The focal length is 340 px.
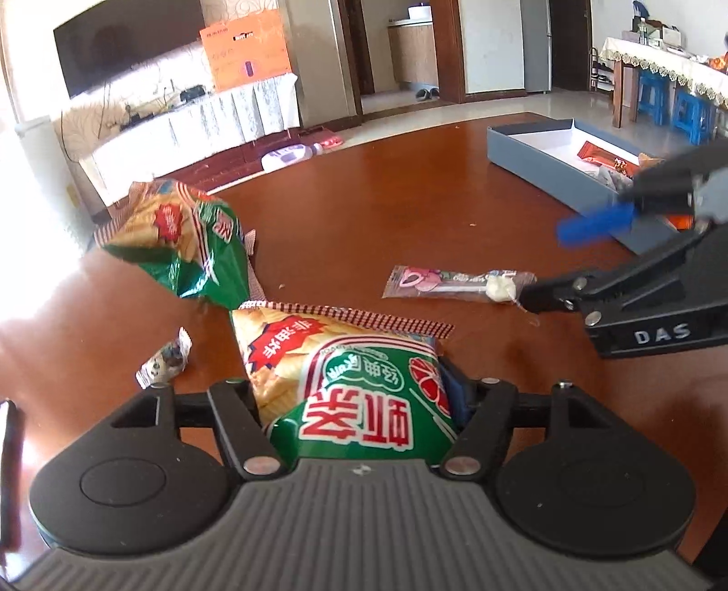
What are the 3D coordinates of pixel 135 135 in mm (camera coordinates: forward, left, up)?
(1275, 1136, 741)

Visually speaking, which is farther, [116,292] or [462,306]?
[116,292]

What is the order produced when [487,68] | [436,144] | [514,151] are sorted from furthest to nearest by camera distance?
[487,68] > [436,144] > [514,151]

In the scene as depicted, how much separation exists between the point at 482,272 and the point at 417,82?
10.862 ft

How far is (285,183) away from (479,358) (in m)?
0.28

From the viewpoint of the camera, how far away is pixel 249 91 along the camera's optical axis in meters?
1.41

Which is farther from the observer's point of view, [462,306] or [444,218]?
[444,218]

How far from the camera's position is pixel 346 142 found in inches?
74.35

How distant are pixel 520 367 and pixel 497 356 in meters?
0.01

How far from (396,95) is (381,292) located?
3.28 m

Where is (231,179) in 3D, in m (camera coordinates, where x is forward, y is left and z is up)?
(1.677, 0.715, 0.567)

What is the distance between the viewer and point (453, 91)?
7.808 feet

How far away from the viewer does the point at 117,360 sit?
7.59 inches

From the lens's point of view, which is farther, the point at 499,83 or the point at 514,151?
the point at 499,83

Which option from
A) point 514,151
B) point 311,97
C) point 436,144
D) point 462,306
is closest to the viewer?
point 462,306

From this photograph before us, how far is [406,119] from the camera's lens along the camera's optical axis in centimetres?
213.8

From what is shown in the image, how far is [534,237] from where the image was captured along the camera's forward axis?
23.5cm

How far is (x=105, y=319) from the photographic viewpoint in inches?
9.02

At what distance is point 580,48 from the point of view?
259.6 centimetres

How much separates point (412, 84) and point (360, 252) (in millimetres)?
3365

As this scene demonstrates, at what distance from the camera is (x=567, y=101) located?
243.0 centimetres

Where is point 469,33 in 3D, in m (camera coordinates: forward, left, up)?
(2.038, -0.848, 1.994)

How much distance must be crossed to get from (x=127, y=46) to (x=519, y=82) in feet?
10.25
